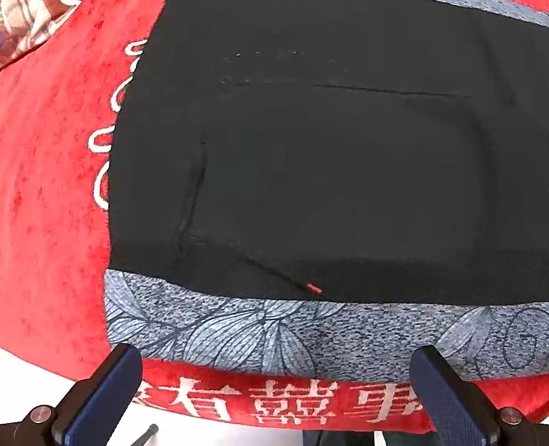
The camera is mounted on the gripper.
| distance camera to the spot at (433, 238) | 17.1 centimeters |
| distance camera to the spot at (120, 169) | 18.9 centimeters |
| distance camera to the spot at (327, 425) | 21.5 centimeters |
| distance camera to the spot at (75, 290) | 21.1 centimeters |
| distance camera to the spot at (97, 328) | 21.0 centimeters |
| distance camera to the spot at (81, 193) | 21.2 centimeters |
